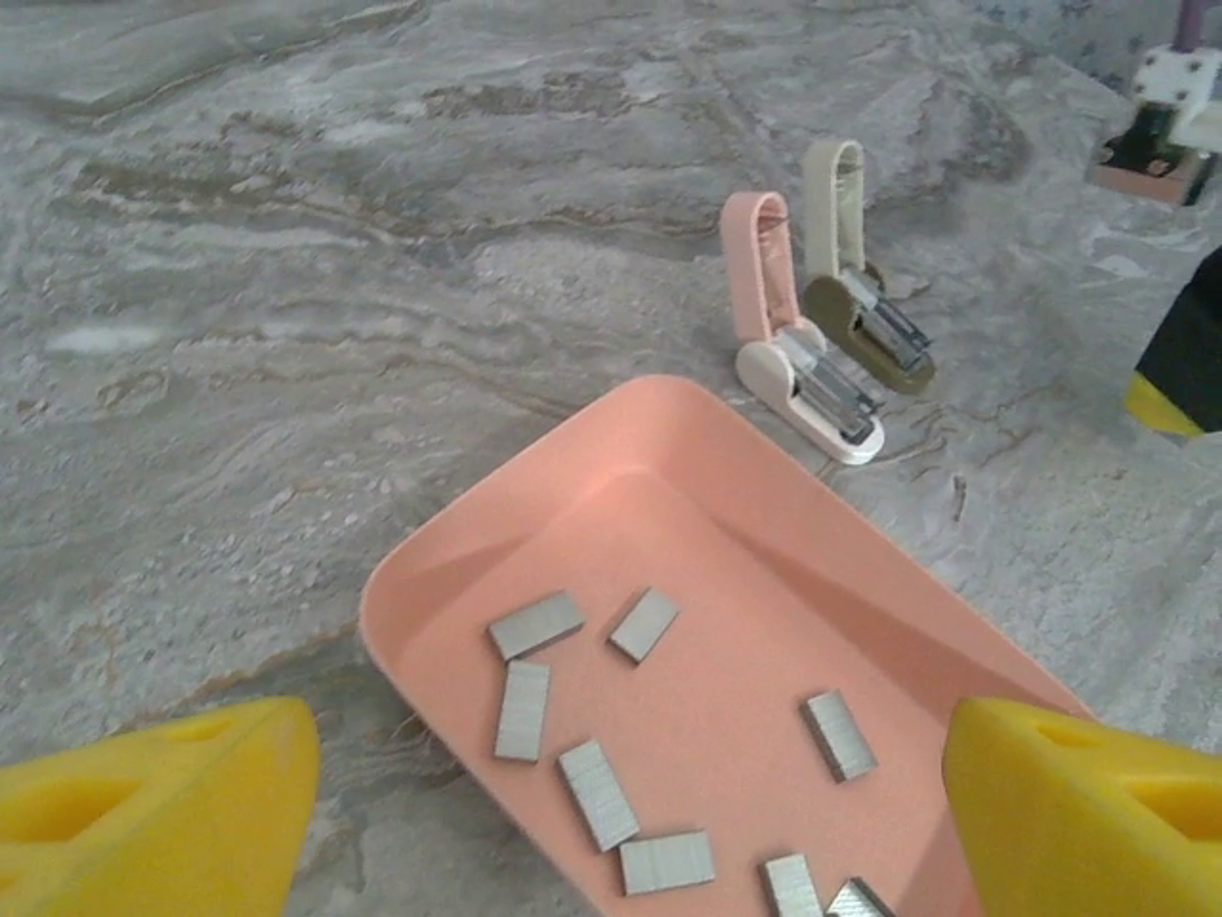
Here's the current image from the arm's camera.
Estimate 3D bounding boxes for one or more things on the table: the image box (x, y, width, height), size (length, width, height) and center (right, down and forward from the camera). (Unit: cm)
1. pink and white stapler: [720, 191, 164, 275], [9.5, 3.1, 6.6], [7.5, -4.7, 28.6] cm

